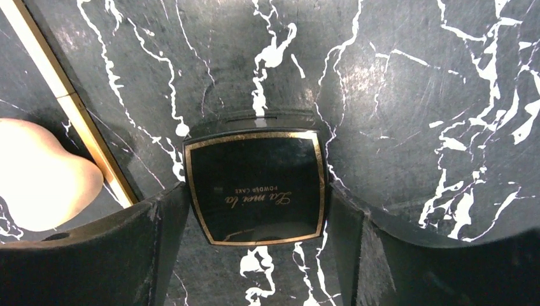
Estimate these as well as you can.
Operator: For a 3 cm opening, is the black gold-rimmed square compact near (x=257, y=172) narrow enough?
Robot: no
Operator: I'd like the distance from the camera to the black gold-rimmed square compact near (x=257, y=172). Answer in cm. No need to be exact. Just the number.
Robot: 13
